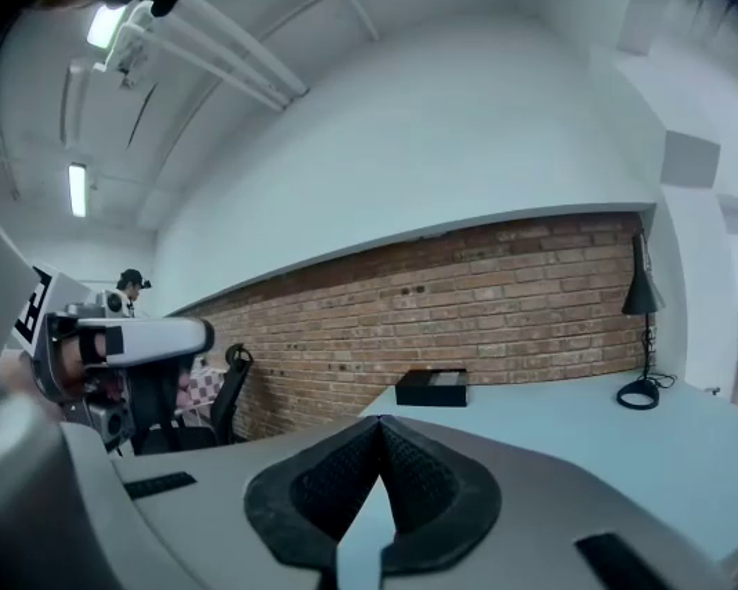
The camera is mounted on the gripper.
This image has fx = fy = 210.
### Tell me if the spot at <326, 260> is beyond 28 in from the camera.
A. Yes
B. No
A

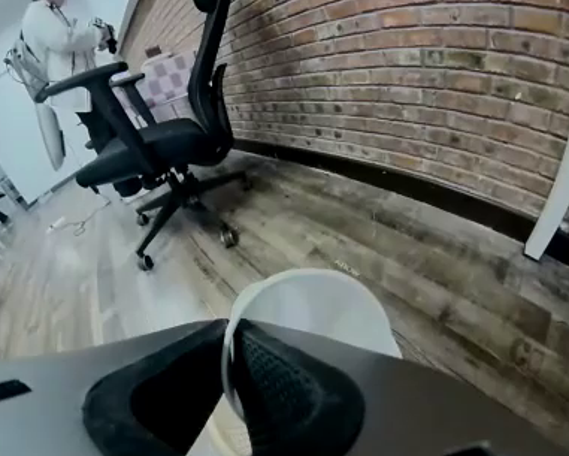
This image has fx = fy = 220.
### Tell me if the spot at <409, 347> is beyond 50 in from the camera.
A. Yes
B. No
B

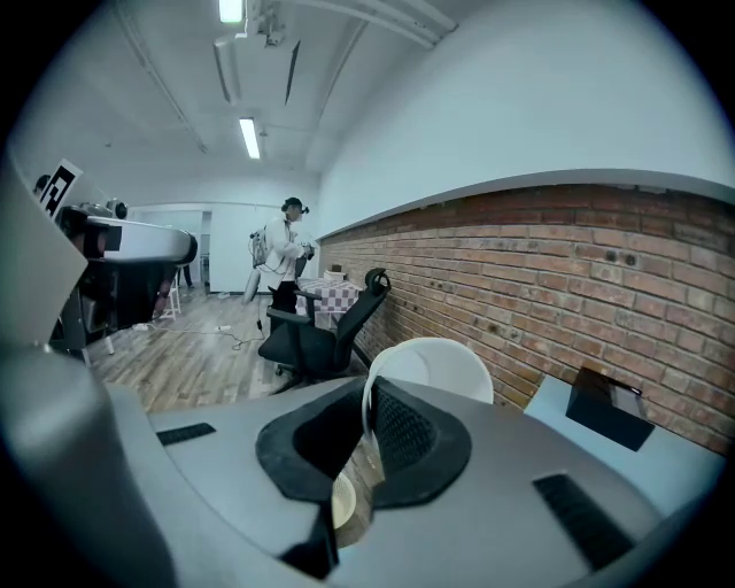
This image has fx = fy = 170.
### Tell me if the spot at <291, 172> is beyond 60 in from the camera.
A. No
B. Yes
B

